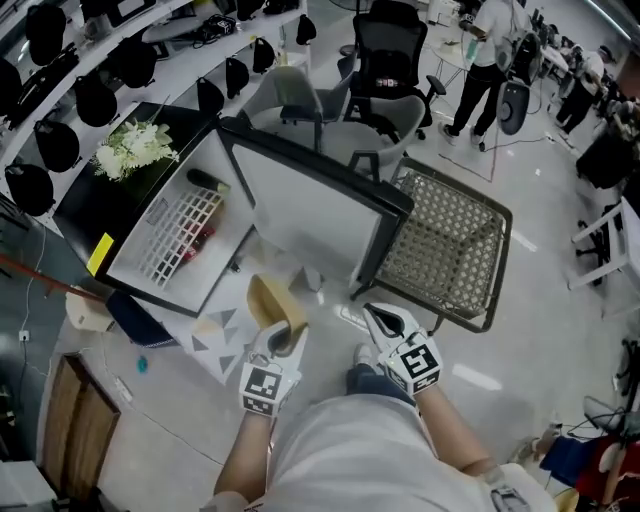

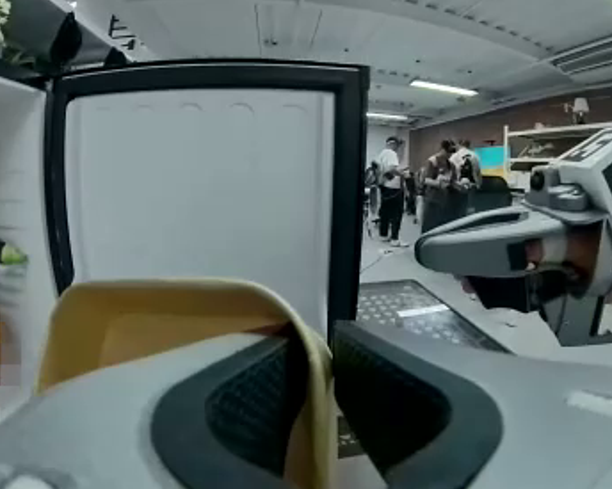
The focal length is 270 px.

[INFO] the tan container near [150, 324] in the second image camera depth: 0.13 m
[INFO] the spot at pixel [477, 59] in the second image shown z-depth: 2.98 m
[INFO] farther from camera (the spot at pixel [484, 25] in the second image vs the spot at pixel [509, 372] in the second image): the spot at pixel [484, 25] in the second image
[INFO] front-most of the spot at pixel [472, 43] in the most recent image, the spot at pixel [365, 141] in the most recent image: the spot at pixel [365, 141] in the most recent image
